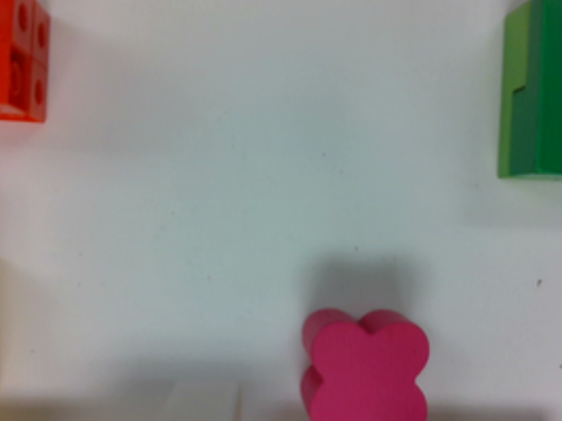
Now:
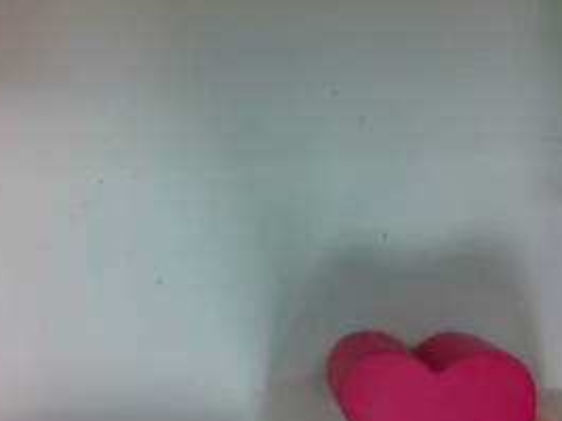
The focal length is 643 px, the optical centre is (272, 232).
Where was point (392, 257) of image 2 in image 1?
[361, 262]
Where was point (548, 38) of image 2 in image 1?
[467, 119]
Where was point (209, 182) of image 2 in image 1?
[242, 212]
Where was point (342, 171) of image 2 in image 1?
[328, 205]
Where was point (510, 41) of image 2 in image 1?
[441, 120]
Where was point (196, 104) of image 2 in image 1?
[234, 161]
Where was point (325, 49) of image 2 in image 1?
[318, 126]
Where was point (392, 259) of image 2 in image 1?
[361, 263]
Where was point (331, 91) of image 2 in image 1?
[322, 153]
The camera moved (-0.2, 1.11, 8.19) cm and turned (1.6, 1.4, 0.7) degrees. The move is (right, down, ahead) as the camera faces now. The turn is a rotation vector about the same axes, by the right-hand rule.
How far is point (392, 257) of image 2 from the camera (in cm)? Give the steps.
Same point in image 1: (361, 262)
Lens distortion: small
Without the rotation = (361, 262) rotated by (-1.6, -1.4, -0.7) degrees = (346, 279)
Disparity in x = 346 - 392 = -46 px
Pixels from centre = 346 - 272 = 74 px
Depth = (focal length × move right - pixels from centre × move ahead) / disparity = (643 × (-0.2) - 74 × 8.19) / (-46) = (-128.6 - 606.06) / (-46) = -734.66 / (-46) = 16.0 cm
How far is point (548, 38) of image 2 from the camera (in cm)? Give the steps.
Same point in image 1: (467, 119)
Lens distortion: small
Without the rotation = (467, 119) rotated by (-1.6, -1.4, -0.7) degrees = (448, 136)
Disparity in x = 448 - 548 = -100 px
Pixels from centre = 448 - 272 = 176 px
Depth = (focal length × move right - pixels from centre × move ahead) / disparity = (643 × (-0.2) - 176 × 8.19) / (-100) = (-128.6 - 1441.44) / (-100) = -1570.04 / (-100) = 15.7 cm
